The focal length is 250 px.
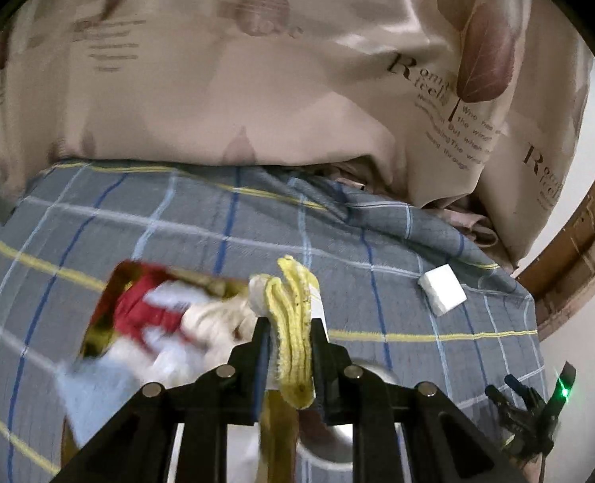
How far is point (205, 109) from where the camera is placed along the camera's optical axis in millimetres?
281

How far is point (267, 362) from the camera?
8.8 cm

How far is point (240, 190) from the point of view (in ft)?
1.203

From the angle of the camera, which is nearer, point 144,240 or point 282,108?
point 144,240

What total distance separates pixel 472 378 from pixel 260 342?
0.373 metres

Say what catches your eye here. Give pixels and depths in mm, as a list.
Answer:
- block [441, 289]: 325 mm
- red box [110, 298]: 167 mm
- beige printed curtain [253, 84]: 279 mm

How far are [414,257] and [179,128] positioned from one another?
1.387 ft

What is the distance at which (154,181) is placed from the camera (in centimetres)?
33.1

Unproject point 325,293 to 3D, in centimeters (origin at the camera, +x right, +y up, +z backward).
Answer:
(3.5, -6.4, -29.3)

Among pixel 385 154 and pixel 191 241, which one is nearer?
pixel 191 241

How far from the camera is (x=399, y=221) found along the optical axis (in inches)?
14.06

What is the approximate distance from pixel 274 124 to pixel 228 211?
14.2cm

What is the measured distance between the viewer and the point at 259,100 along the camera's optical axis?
0.296 m

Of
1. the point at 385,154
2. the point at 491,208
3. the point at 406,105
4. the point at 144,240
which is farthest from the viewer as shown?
the point at 491,208

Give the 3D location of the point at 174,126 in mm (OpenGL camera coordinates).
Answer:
(-171, 166, -285)

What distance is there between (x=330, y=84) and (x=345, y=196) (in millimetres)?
177

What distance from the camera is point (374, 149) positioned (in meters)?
0.349

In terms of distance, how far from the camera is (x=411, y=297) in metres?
0.336
